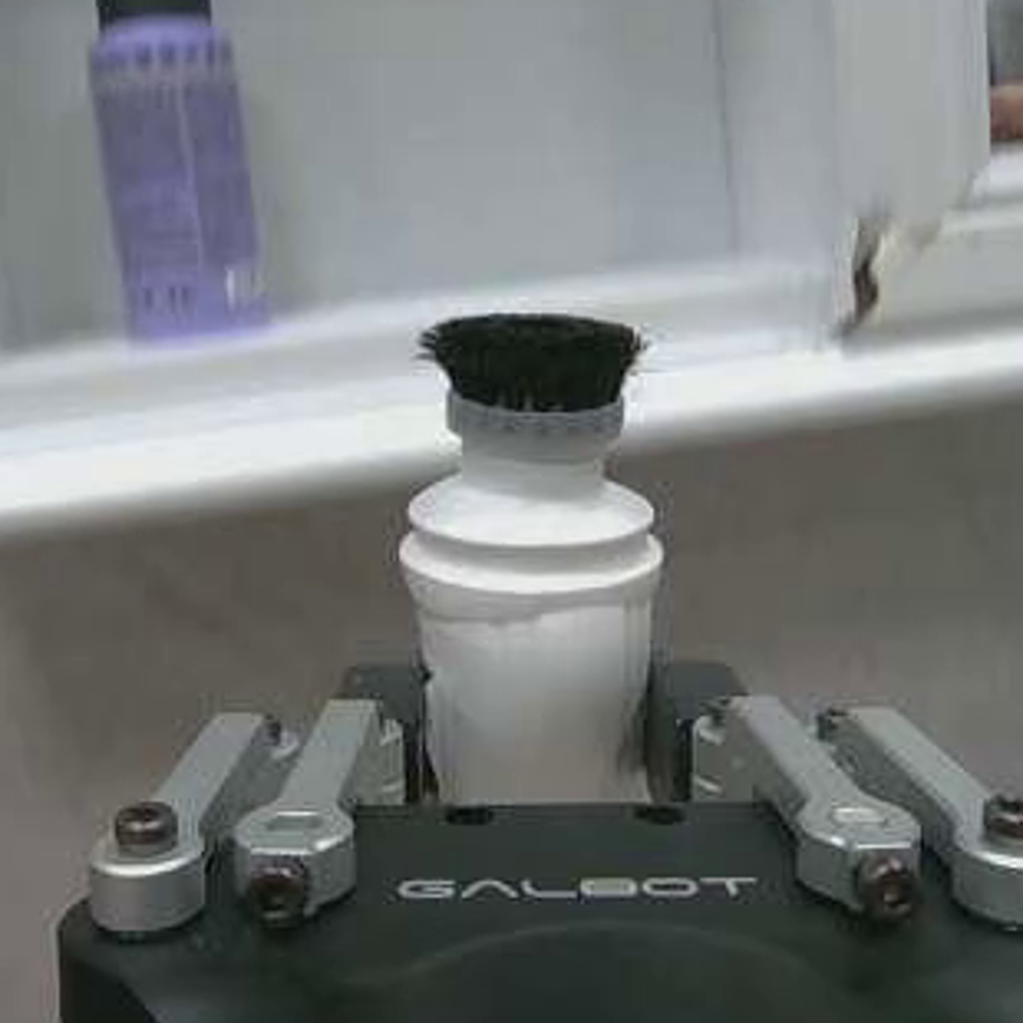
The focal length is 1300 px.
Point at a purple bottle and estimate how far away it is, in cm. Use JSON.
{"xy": [156, 64], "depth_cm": 37.5}
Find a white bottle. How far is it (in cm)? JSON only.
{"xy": [532, 556], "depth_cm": 19.2}
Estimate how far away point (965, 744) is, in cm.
54.3
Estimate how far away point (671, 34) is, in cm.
47.3
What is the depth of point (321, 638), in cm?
49.2
